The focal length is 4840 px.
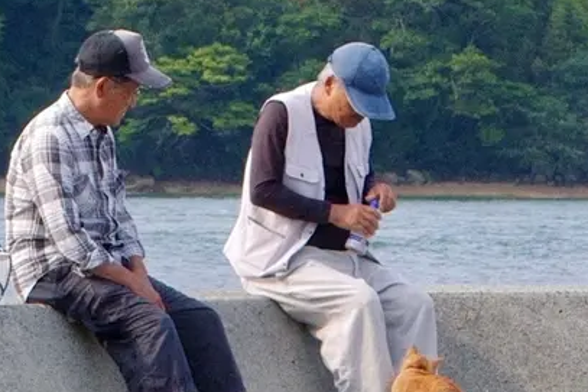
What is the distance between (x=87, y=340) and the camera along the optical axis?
1585 cm

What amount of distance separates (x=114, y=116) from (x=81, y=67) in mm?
200

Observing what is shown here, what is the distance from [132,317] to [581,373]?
10.4ft

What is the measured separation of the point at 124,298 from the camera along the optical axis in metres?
15.4

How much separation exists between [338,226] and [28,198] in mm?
1657

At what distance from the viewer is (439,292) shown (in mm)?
18125

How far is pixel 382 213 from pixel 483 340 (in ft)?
4.11

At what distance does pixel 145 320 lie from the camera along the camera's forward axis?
602 inches

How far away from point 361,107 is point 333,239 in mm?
600

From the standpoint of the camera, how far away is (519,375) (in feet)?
59.1

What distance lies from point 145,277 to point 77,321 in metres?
0.27

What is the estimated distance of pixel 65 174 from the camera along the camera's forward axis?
1544 cm

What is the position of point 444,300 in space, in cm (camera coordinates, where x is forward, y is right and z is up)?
(1802, 56, -39)

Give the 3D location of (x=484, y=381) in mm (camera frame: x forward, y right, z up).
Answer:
(17989, 708, -687)

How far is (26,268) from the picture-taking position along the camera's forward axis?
1573 cm

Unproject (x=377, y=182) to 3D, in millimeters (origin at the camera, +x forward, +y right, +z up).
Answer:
(17461, 302, 47)

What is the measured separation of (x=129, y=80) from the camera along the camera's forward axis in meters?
15.6

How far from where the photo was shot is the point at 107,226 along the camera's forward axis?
15.8m
